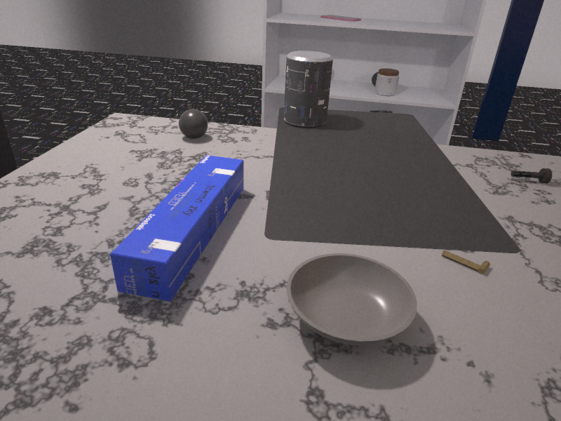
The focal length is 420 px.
In camera coordinates, the hex key located at x=467, y=262 has a depth of 37.6cm.
In camera coordinates, the bolt located at x=541, y=176 has a depth of 53.7cm.
In camera coordinates, the ball located at x=193, y=123 has a depth of 59.7cm.
In camera coordinates, the can located at x=307, y=88 has a depth of 65.2cm.
In camera coordinates, the point at x=308, y=288 has a depth of 32.9cm.
In camera coordinates, the point at x=298, y=92 has a depth of 65.9cm.
Seen from the camera, the point at x=396, y=332 lies at a depth of 27.3cm.
The range from the camera to the point at x=392, y=274 is 32.8cm.
